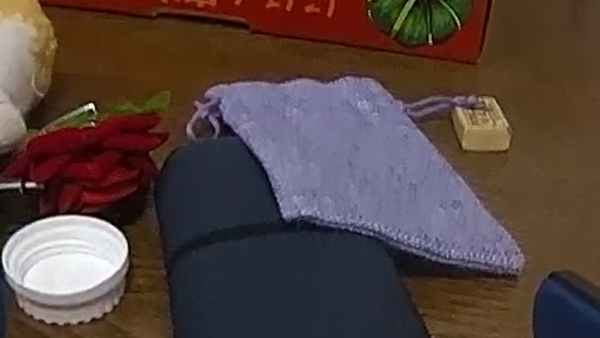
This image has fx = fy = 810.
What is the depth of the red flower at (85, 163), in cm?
28.3
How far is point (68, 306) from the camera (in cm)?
23.8
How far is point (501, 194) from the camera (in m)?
0.321
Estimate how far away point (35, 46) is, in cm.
33.9
